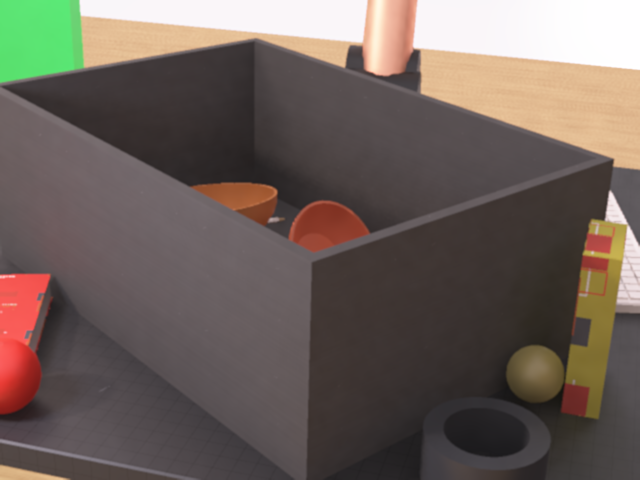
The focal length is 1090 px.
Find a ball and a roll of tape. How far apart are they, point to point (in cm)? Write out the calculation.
Ball: pixel (535, 374), depth ~ 106.0 cm
Roll of tape: pixel (483, 435), depth ~ 100.6 cm
Offset in the image plane ~ 7.7 cm
Depth offset = 106.0 - 100.6 = 5.4 cm
Distance = sqrt(offset in the image plane**2 + depth offset**2) = sqrt(7.7**2 + 5.4**2) = 9.4 cm
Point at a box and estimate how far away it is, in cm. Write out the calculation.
Pixel: (594, 318)
Opposite edges: (580, 415), (608, 222)
Apparent size = sqrt((608 - 580)**2 + (415 - 222)**2) = 195 px
True size ~ 19.1 cm
Depth = focal length * true size / apparent size = 1090 * 19.1 / 195 = 106.8 cm
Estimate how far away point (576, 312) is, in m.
1.030
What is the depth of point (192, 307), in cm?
103.3
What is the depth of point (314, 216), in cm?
128.8
